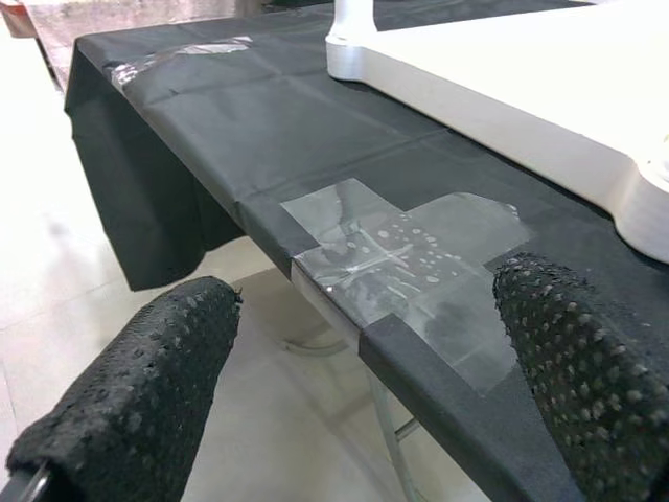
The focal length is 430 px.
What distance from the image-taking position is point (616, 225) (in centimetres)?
22.7

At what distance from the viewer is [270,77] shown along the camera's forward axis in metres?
0.394

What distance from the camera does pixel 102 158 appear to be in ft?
2.145

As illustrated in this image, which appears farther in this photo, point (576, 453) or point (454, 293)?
point (454, 293)

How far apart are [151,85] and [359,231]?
279 millimetres

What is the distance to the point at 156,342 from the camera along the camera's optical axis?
7.0 cm

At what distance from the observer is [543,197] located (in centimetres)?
25.0

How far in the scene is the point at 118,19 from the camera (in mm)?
962

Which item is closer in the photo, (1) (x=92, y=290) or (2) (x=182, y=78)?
(2) (x=182, y=78)

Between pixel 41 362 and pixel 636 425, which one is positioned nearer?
pixel 636 425

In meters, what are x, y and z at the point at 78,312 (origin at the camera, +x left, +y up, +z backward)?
(0.642, -0.153, -1.050)

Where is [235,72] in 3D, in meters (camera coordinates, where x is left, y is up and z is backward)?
(0.098, 0.168, -0.404)

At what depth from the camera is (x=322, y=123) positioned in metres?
0.304

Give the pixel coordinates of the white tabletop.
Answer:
(523, 85)

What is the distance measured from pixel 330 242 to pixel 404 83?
192 millimetres

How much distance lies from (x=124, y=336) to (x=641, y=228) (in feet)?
0.756

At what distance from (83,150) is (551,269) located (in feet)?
2.387

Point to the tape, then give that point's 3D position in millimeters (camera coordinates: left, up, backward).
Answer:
(408, 263), at (-33, -6, -206)

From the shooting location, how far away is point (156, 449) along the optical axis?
63 millimetres

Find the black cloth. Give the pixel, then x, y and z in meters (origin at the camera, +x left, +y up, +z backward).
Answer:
(241, 137), at (0.065, 0.075, -0.285)
